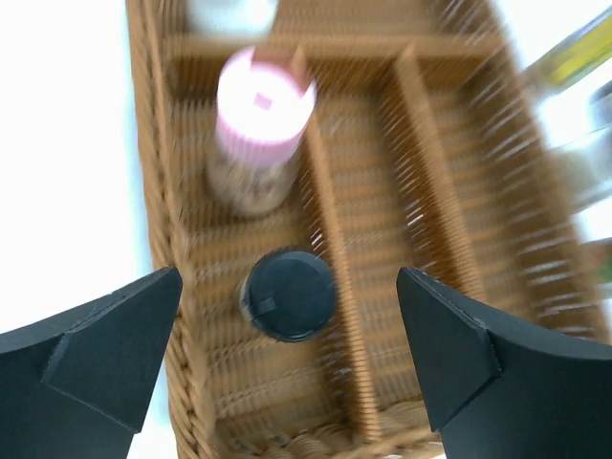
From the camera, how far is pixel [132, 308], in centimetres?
11.0 centimetres
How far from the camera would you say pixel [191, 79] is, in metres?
0.265 metres
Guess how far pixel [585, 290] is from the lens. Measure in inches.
10.4 inches
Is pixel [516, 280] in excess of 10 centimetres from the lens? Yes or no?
Yes
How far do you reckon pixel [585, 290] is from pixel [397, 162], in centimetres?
16.5 centimetres
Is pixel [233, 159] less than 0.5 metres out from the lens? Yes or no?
Yes
